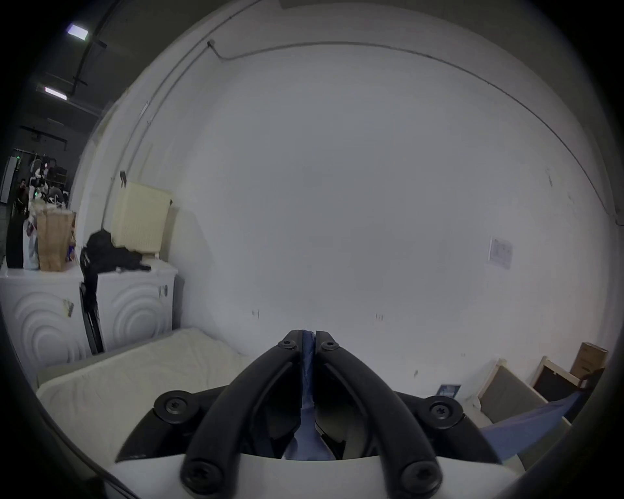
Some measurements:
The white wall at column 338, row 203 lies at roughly 91.5 centimetres from the camera.
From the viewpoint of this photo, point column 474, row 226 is 74.8 centimetres away.
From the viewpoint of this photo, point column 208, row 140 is 114.8 centimetres away.
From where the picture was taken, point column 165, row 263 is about 99.8 centimetres away.
